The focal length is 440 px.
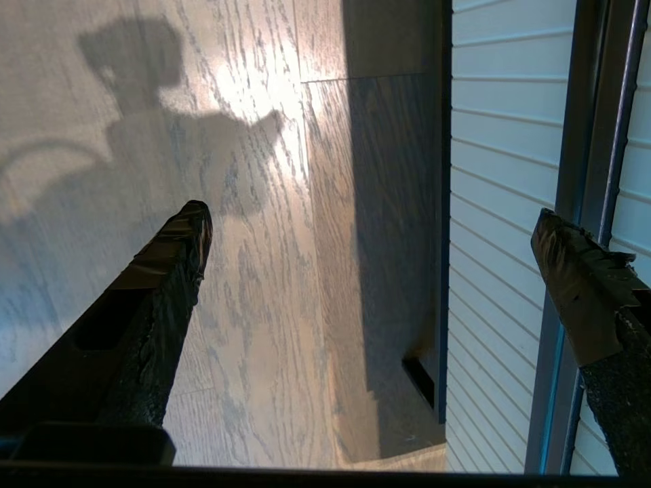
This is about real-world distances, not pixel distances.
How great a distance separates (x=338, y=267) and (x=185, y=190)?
0.576 feet

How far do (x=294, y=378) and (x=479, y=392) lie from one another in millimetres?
234

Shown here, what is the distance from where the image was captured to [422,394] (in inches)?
18.95

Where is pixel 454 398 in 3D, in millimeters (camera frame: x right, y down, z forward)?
(118, 141, 395)

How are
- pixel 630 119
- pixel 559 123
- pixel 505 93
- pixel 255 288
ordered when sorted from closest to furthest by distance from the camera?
1. pixel 630 119
2. pixel 559 123
3. pixel 505 93
4. pixel 255 288

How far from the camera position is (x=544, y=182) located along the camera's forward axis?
0.743 feet

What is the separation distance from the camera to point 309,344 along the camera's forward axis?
50.0cm

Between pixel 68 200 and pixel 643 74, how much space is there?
16.52 inches

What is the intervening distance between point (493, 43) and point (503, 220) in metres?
0.105

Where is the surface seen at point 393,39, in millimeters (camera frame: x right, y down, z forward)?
(64, -192, 408)

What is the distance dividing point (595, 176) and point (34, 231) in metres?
0.431

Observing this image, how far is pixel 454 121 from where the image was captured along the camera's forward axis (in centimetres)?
31.7

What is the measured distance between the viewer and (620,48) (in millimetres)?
162

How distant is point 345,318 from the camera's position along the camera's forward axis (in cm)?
50.0

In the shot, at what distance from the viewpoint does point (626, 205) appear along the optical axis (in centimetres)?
17.8

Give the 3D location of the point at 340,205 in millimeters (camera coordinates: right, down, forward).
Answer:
(15, -40, 451)

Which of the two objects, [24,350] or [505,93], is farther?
[24,350]

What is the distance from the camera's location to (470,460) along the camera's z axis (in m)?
0.380

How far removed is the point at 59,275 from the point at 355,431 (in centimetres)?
38.9

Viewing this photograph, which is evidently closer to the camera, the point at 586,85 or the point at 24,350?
the point at 586,85

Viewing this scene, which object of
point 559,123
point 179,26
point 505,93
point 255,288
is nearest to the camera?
point 559,123

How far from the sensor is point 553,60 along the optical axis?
8.03 inches

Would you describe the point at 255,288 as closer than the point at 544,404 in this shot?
No
